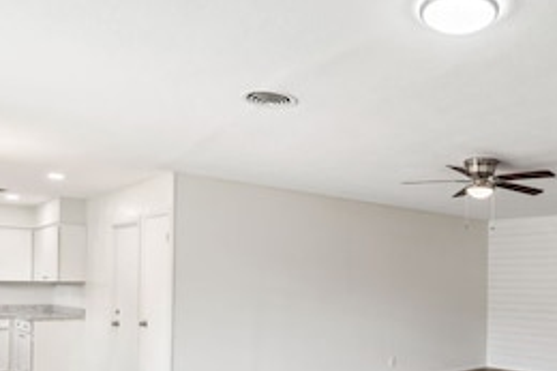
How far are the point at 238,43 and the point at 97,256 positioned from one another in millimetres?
5710

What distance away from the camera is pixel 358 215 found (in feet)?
23.5

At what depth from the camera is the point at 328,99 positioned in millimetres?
3377

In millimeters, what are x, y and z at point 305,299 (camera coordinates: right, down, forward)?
(370, 1410, 6486)

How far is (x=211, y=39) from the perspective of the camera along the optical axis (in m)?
2.71

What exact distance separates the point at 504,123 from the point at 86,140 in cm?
322

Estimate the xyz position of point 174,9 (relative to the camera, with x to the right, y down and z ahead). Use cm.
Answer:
(-37, -68, 247)

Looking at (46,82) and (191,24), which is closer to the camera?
(191,24)

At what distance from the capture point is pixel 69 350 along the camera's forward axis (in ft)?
25.2

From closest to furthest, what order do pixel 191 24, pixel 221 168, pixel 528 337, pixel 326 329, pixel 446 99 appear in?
pixel 191 24 → pixel 446 99 → pixel 221 168 → pixel 326 329 → pixel 528 337

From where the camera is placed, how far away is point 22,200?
8.58 m

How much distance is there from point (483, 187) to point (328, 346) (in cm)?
314

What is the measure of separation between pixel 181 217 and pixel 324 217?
1859 millimetres

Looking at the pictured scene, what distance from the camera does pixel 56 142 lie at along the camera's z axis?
4882 mm

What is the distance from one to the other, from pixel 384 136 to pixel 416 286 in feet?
13.8

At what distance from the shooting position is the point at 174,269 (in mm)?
5654

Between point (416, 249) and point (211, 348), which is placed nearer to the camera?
point (211, 348)

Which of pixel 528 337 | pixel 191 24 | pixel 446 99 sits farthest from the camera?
pixel 528 337

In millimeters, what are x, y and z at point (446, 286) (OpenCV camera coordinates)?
(2689, 1588, 7984)

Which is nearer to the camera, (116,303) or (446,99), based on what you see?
(446,99)

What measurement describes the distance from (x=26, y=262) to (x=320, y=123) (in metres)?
6.49

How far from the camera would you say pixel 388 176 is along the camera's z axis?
5527 millimetres

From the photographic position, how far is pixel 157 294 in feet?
19.5
